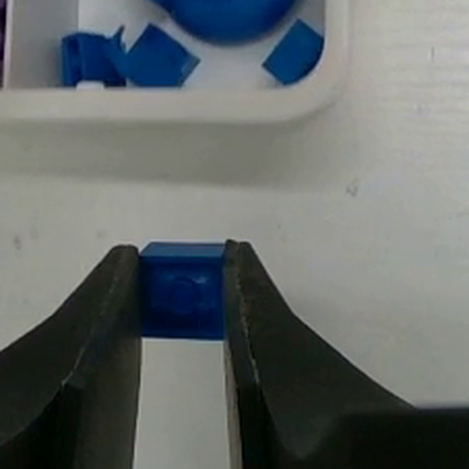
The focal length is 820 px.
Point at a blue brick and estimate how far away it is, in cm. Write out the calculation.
Pixel: (182, 294)
Edge pixels: (181, 242), (181, 339)
Size in pixels = 339 - 242 = 97 px
True size ≈ 1.7 cm
Distance from the camera = focal length · true size / size in pixels = 820 · 1.7 / 97 = 14.4 cm
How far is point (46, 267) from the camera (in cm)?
25.0
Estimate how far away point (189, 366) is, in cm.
23.3
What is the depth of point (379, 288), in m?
0.218
